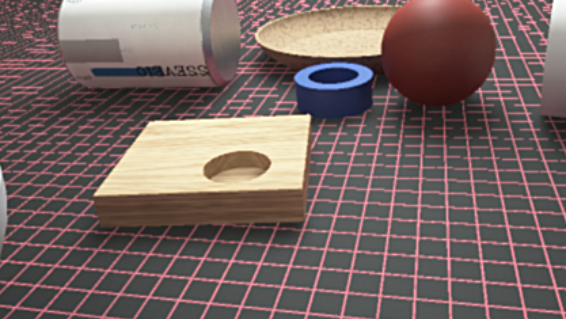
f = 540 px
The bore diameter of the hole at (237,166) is 31 millimeters.
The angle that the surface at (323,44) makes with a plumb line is 90 deg.
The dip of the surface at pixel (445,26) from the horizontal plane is 51 deg.
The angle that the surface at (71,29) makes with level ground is 66 deg.
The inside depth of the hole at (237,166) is 9 millimeters.
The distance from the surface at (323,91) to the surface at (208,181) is 109 millimeters.
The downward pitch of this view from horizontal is 27 deg.
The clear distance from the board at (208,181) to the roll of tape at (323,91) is 31 millimeters.
